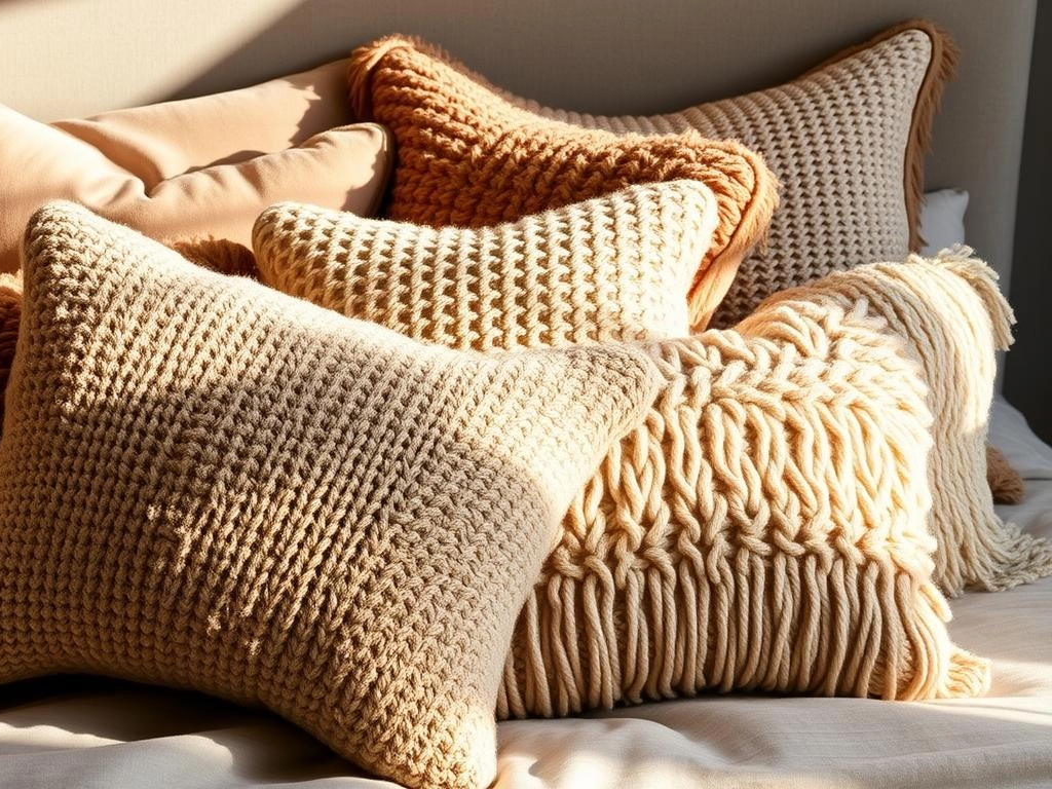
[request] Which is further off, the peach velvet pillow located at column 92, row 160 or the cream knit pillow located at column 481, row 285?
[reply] peach velvet pillow
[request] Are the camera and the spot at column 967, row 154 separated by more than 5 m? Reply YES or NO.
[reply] NO
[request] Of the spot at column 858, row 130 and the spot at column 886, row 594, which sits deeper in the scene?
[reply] spot at column 858, row 130
